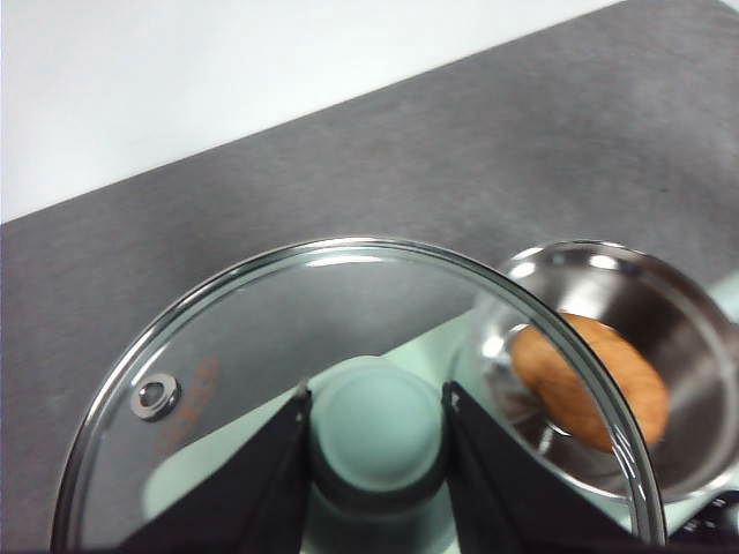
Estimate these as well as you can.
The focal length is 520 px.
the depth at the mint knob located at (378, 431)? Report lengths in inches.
around 4.0 in
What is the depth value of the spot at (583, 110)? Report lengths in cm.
around 61.9 cm
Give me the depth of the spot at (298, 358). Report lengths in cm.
around 16.8 cm
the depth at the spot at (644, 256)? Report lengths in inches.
around 13.1 in
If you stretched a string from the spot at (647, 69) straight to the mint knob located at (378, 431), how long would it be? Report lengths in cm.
around 72.1 cm
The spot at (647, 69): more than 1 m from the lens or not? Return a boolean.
false
